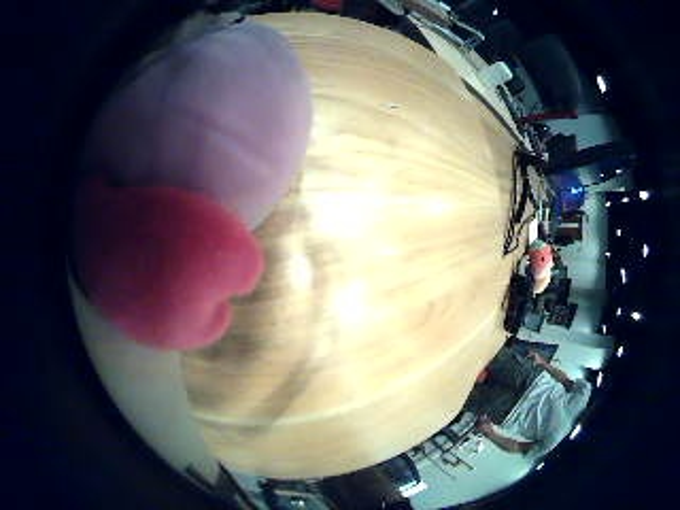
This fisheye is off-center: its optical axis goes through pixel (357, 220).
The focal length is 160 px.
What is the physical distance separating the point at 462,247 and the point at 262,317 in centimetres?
16.5

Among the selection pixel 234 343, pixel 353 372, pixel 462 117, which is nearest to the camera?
pixel 234 343

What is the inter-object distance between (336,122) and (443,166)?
0.316ft

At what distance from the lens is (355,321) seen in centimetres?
9.2

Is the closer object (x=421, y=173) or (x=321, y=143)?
(x=321, y=143)

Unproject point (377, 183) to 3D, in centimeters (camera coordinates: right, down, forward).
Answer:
(1.4, -3.2, 9.7)

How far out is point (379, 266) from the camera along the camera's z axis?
0.10 metres

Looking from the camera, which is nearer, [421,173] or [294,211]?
[294,211]

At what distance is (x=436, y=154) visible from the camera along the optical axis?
11.9cm

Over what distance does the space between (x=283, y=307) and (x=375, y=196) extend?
83 millimetres

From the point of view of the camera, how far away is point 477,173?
0.15 meters

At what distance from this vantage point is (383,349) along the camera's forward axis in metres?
0.10

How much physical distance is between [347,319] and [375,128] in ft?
0.42

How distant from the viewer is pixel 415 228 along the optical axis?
0.11m

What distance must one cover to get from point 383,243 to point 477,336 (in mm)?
211

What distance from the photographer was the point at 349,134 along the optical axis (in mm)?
90

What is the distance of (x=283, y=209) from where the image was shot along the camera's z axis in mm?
77

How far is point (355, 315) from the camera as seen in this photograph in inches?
3.63

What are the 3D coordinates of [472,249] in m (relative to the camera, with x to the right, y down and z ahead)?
(0.121, 0.015, 0.139)

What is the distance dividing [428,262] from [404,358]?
0.08 metres

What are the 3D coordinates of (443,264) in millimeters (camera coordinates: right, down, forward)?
(73, 25, 121)

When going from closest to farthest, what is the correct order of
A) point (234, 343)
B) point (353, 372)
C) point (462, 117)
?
point (234, 343) < point (353, 372) < point (462, 117)

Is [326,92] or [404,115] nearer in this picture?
[326,92]
